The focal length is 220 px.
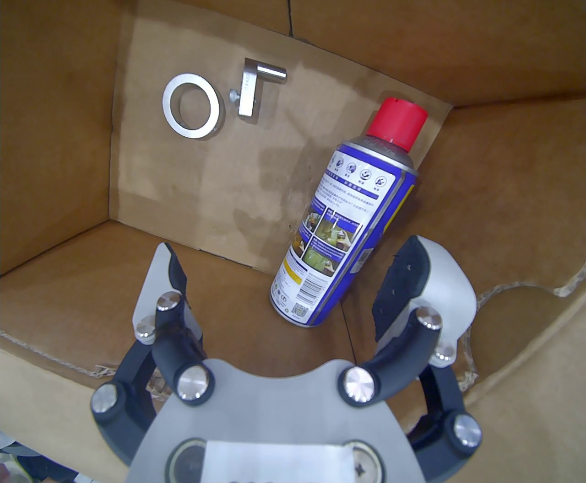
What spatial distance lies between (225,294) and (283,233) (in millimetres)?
83

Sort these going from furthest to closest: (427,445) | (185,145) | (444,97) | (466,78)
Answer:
(185,145)
(444,97)
(466,78)
(427,445)

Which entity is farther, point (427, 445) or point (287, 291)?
point (287, 291)

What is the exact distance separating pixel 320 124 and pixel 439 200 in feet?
0.38

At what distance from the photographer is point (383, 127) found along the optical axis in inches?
5.84

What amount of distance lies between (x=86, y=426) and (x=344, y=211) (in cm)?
21.7

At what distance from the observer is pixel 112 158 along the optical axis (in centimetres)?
20.9

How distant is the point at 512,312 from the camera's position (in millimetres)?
93

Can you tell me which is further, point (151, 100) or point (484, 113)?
point (151, 100)

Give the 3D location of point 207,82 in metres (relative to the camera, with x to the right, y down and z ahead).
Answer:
(-0.063, -0.124, 0.175)

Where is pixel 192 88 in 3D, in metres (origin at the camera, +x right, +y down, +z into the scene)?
(-0.079, -0.125, 0.183)

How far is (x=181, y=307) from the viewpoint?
84mm

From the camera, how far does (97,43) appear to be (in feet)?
0.49

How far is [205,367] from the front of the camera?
59mm

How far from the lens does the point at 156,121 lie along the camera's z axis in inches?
7.68

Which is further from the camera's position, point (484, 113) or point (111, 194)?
point (111, 194)

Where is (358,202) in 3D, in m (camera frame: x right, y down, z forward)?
(0.052, -0.021, 0.153)

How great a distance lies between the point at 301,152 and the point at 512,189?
5.92 inches

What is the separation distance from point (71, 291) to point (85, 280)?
14 millimetres

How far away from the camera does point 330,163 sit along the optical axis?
0.17 m

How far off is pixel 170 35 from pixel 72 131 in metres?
0.11

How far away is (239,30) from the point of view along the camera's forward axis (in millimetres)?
165

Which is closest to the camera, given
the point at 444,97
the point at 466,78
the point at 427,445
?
the point at 427,445
